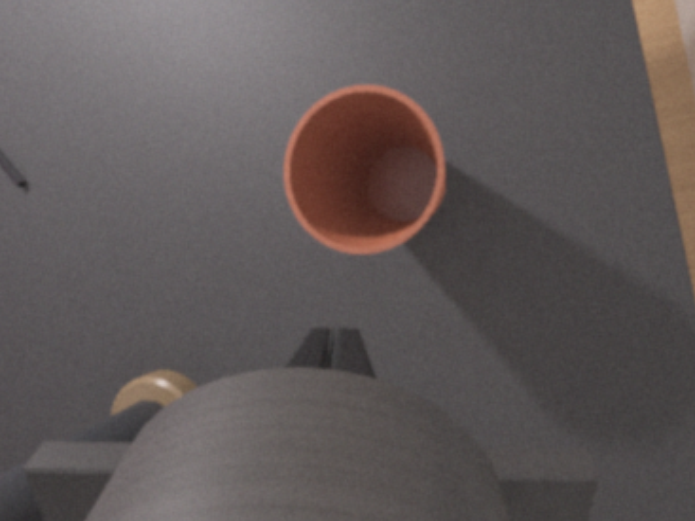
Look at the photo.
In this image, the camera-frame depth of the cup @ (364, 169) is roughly 30.3 centimetres.
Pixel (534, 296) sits 28.7 centimetres from the camera.
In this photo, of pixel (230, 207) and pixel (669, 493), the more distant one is pixel (230, 207).
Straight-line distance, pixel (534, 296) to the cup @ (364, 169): 14.0 centimetres.
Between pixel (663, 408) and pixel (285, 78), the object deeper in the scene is pixel (285, 78).
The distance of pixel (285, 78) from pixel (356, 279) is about 16.0 centimetres.
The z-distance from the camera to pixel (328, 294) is 33.6 centimetres.
